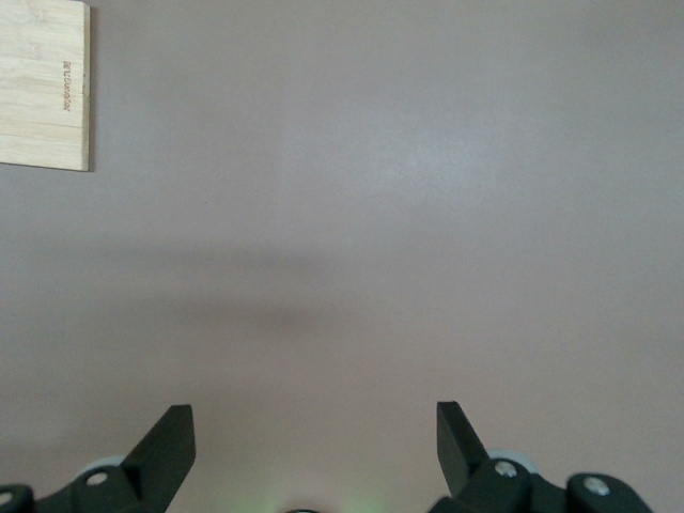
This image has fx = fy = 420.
- Can you measure pixel x=245, y=305 to pixel x=495, y=322 (inches)? Leave out the unit.
= 15.8
- Estimate the distance between the camera and pixel x=181, y=113. Measure in inches. Leave out the unit.
= 24.4
- Compute the depth of pixel x=221, y=186 in camera coordinates. Measure in inches. Leave out the unit.
= 25.0
